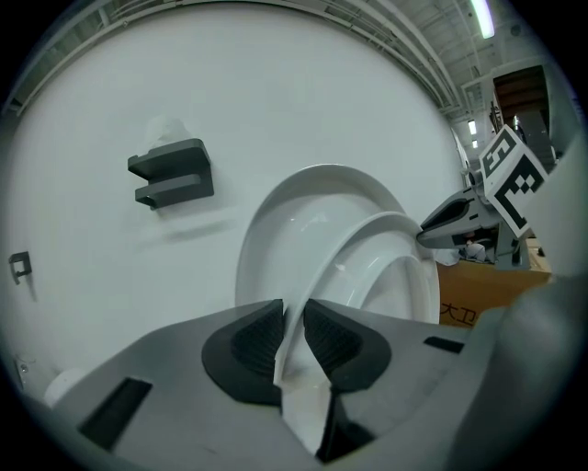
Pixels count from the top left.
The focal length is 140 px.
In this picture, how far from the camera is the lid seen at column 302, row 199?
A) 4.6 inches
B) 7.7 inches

B

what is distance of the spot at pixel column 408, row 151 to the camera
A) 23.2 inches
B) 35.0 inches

A

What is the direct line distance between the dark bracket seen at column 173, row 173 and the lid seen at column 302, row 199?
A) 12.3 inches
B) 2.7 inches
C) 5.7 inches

A

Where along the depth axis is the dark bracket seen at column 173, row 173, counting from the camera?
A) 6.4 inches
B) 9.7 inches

B

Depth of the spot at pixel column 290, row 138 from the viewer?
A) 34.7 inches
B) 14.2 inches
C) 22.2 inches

B

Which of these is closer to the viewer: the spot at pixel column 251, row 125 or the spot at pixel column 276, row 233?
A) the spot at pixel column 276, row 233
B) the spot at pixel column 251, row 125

A

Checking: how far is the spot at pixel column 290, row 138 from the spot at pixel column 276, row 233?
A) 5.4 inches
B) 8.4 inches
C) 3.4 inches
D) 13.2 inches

D

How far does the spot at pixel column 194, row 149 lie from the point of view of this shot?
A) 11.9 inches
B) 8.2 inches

B

